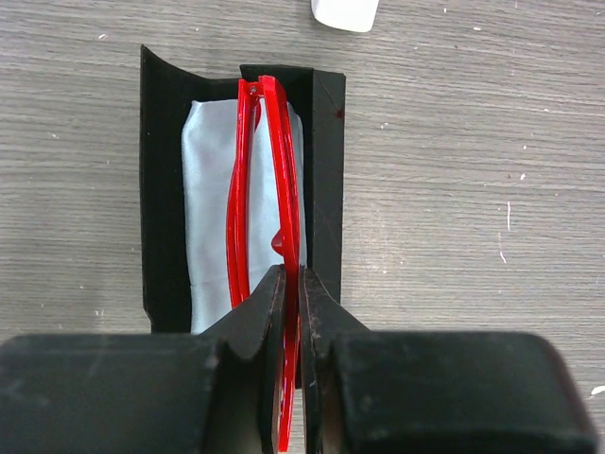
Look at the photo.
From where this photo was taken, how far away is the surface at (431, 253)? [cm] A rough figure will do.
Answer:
It's about 23 cm away.
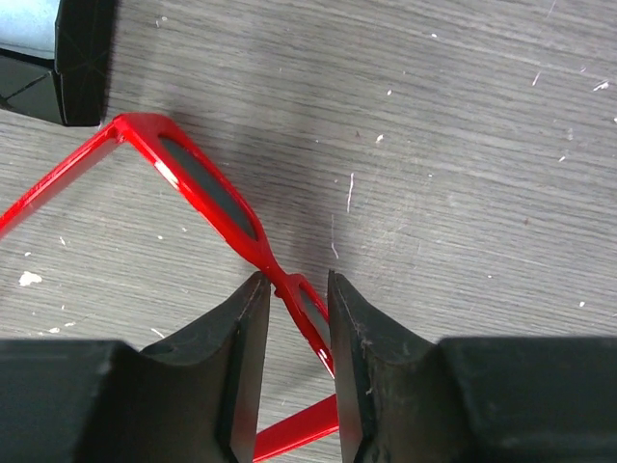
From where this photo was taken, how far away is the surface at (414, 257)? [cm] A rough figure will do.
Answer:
It's about 17 cm away.
